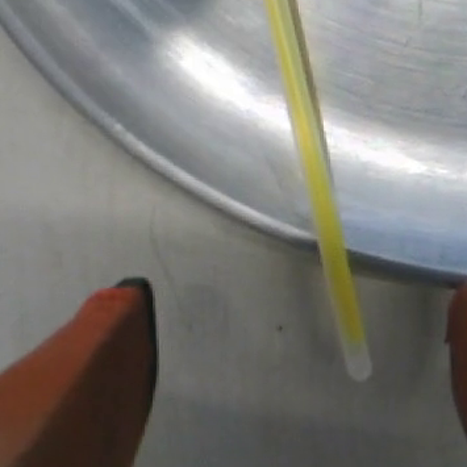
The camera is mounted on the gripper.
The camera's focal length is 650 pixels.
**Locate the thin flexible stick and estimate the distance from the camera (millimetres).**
column 300, row 104, 136 millimeters

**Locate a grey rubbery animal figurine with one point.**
Not visible.

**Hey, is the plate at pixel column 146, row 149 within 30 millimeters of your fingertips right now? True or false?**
False.

